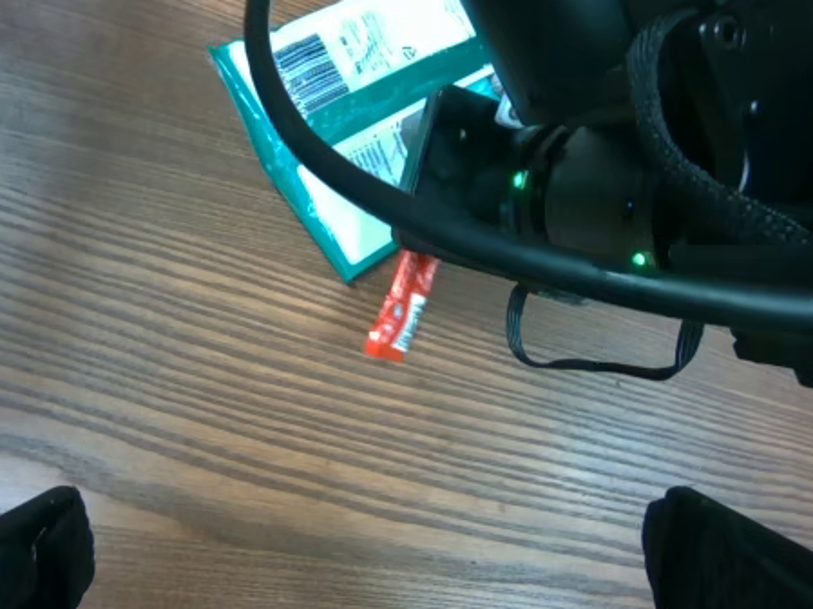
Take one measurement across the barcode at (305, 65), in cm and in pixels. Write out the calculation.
True span ≈ 3.5 cm
Edges: (295, 44), (325, 104)
Span in the image = √((325 - 295)² + (104 - 44)²) = 67 px
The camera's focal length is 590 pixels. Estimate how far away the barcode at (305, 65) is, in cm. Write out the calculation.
Depth = focal length · true span / span in the image = 590 · 3.5 / 67 = 30.8 cm
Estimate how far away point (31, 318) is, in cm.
28.5
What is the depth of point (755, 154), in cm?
11.3
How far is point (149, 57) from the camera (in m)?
0.306
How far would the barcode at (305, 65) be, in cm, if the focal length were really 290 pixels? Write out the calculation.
Depth = focal length · true span / span in the image = 290 · 3.5 / 67 = 15.1 cm
